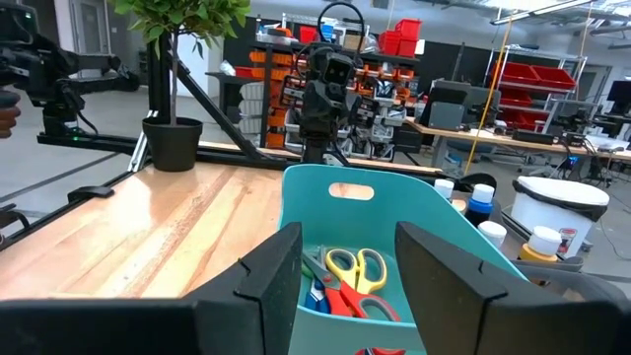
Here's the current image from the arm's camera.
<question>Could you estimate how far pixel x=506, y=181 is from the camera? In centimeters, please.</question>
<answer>The camera is 373.7 cm from pixel x=506, y=181.</answer>
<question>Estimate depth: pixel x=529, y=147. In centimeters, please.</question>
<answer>Depth: 229.9 cm.</answer>
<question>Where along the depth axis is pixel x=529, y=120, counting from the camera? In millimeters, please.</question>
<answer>Roughly 3864 mm from the viewpoint.</answer>
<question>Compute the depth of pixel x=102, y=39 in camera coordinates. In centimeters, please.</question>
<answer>Approximately 484.3 cm.</answer>
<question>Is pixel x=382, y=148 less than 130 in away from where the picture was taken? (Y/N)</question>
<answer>Y</answer>
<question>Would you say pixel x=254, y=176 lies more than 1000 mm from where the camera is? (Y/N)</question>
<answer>N</answer>
